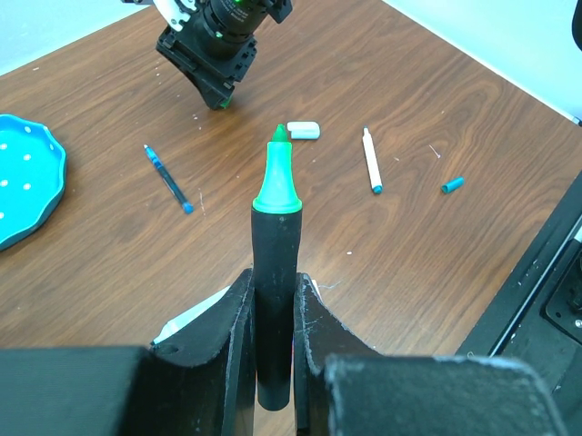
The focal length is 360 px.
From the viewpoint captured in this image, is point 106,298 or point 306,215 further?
point 306,215

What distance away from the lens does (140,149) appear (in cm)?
47.4

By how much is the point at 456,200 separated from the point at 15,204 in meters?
0.555

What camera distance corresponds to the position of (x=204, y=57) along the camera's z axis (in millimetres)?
408

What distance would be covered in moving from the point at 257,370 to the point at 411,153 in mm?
451

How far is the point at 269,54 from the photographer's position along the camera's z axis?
22.66 inches

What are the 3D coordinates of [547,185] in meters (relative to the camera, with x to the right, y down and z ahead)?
(0.362, -0.051, 0.506)

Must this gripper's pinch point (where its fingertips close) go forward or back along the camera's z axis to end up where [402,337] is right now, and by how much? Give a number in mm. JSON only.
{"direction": "forward", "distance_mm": 245}

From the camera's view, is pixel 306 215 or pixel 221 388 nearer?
pixel 221 388

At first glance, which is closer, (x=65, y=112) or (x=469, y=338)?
(x=469, y=338)

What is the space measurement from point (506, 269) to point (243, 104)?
42.3 centimetres

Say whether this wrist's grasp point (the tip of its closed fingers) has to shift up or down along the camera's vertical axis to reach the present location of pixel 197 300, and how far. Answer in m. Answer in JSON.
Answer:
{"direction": "down", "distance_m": 0.064}

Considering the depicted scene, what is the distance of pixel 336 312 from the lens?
1.312 ft

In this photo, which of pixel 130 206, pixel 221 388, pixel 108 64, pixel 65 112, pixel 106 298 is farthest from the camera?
pixel 108 64

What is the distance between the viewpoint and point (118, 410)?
0.034m

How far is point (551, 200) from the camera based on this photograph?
495 mm

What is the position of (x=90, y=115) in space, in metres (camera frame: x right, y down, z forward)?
(-0.289, -0.147, 0.492)

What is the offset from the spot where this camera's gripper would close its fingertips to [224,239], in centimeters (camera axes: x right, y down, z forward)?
(-7.9, -0.2, 27.9)

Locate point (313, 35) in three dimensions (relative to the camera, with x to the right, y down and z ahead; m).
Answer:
(0.028, -0.318, 0.605)

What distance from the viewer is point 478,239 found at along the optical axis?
0.457 m

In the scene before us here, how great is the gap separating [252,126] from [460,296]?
35.4 cm

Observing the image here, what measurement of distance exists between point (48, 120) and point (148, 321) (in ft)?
1.062

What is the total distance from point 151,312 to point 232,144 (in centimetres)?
24.1

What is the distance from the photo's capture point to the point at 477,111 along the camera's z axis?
55.9 centimetres

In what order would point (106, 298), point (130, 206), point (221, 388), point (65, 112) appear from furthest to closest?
point (65, 112) → point (130, 206) → point (106, 298) → point (221, 388)

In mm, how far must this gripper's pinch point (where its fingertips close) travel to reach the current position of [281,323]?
32

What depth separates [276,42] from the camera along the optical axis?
23.22 inches
